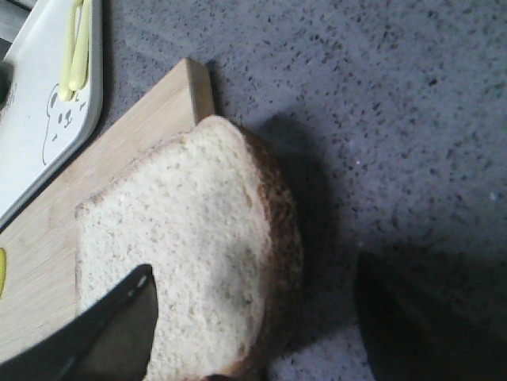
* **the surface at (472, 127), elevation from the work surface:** 0.0 cm
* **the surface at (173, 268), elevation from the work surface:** 3.4 cm
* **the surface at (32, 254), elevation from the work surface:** 1.6 cm
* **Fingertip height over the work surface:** 3.9 cm
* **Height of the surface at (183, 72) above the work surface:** 1.8 cm
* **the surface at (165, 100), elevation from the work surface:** 1.7 cm
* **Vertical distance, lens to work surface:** 13.0 cm
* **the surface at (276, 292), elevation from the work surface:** 3.1 cm
